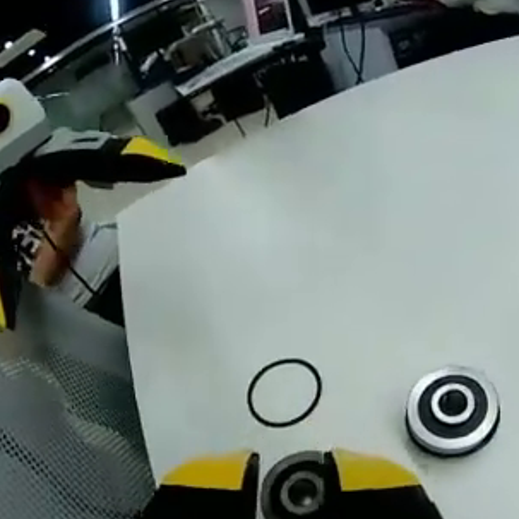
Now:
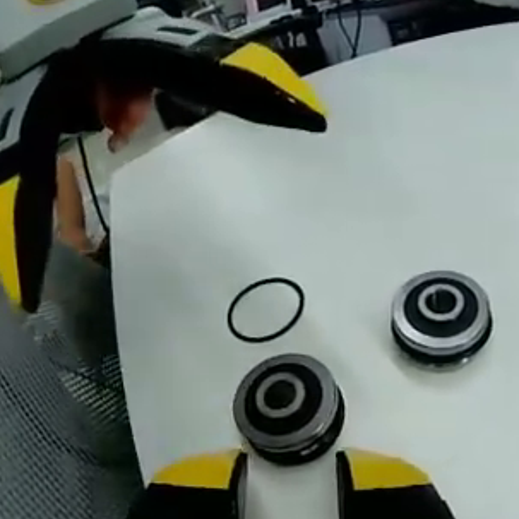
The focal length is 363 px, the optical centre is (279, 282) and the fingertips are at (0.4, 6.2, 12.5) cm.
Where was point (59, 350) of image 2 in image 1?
[80, 421]
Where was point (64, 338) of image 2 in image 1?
[85, 409]
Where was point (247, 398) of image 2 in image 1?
[272, 492]
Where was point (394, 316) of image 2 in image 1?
[408, 414]
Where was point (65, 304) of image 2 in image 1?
[82, 373]
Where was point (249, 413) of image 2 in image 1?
[274, 506]
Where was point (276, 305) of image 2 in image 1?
[294, 389]
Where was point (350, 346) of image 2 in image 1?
[367, 433]
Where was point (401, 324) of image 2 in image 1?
[415, 425]
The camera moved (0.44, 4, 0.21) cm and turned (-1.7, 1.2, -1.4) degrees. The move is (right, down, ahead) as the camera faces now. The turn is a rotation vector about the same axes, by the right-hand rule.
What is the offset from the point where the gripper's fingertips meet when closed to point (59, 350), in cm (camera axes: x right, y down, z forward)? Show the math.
Match in image 1: (80, 421)
Lens distortion: too large to triangulate
Depth ≈ 20.5 cm
Right of the camera ≈ -14.5 cm
Down from the camera ≈ 4.5 cm
From the fingertips = (right, down, depth) − fingertips = (-14.5, 4.5, 20.5) − (0.4, 6.2, 12.5) = (-14.9, -1.7, 8.0) cm
If I closed now, would that point be between the fingertips? no
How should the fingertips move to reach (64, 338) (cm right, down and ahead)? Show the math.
Match in image 1: (85, 409)
Lens distortion: too large to triangulate
Depth ≈ 21.6 cm
Right of the camera ≈ -14.8 cm
Down from the camera ≈ 3.8 cm
From the fingertips = (right, down, depth) − fingertips = (-14.8, 3.8, 21.6) − (0.4, 6.2, 12.5) = (-15.2, -2.4, 9.1) cm
If I closed now, would that point be between the fingertips? no
